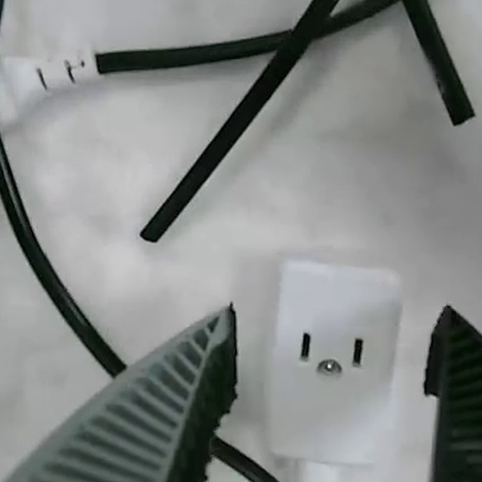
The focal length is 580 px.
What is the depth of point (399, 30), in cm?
12.7
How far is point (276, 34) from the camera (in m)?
0.13
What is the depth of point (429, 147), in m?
0.13
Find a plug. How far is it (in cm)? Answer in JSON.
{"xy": [329, 378], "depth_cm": 13.4}
